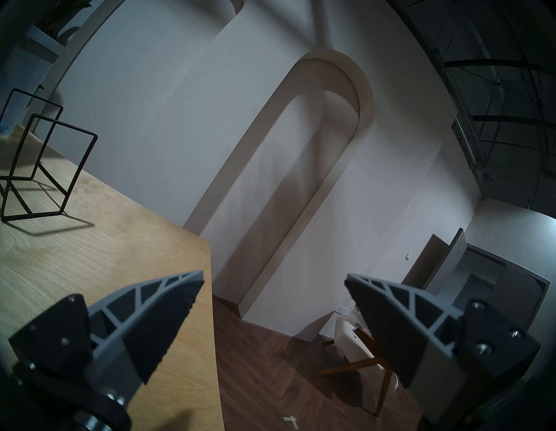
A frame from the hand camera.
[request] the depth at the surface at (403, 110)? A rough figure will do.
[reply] around 6 feet
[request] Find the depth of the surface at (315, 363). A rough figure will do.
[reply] around 6 feet
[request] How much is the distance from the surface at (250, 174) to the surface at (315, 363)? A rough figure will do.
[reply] around 6 feet
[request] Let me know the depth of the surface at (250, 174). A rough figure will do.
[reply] around 5 feet
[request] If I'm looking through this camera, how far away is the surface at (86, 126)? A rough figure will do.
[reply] around 4 feet
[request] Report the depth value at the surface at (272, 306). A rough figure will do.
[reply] around 6 feet
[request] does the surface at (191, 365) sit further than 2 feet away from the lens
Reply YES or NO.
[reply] NO
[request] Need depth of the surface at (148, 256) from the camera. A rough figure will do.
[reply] around 1 foot
